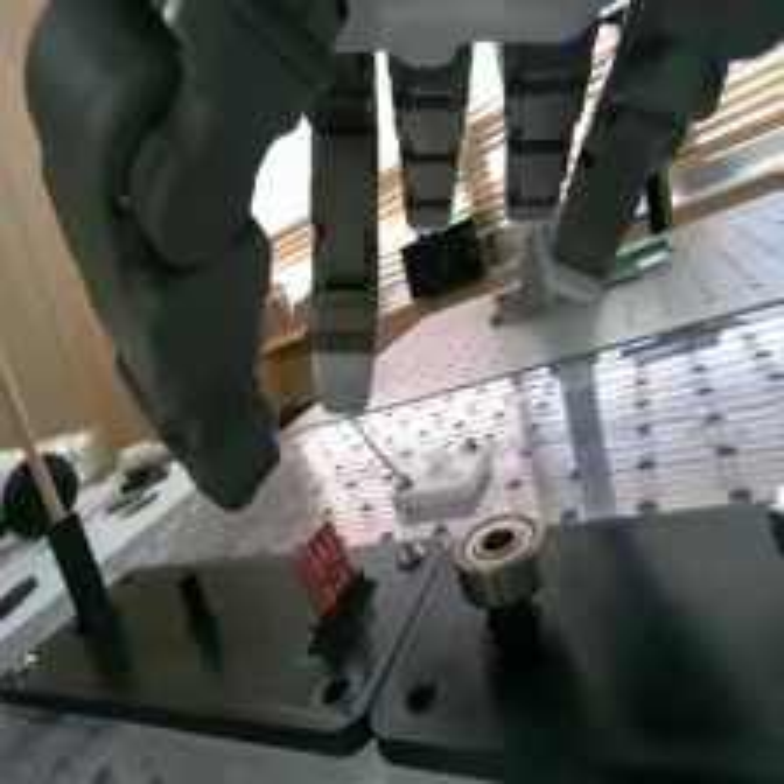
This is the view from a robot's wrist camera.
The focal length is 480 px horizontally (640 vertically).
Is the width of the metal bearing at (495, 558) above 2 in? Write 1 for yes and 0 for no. 0
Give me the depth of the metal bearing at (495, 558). 0.119 m
